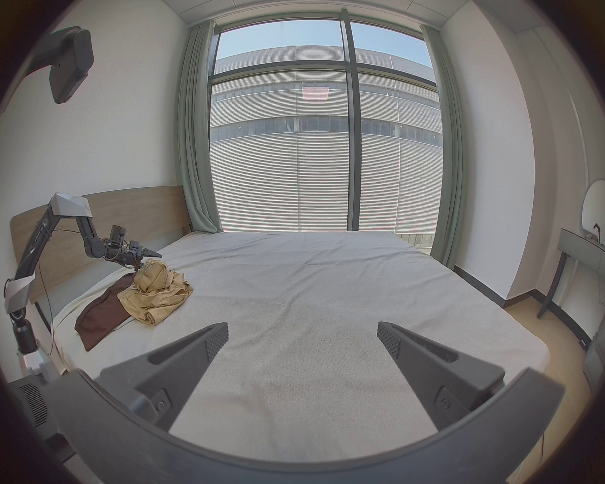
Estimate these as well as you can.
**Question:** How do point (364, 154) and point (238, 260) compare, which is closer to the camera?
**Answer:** Point (238, 260)

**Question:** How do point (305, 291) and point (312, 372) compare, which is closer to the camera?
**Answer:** Point (312, 372)

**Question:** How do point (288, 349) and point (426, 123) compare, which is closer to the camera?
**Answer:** Point (288, 349)

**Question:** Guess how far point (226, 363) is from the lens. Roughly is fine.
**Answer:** 31 cm

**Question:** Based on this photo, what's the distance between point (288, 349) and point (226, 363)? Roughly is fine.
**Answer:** 16 cm

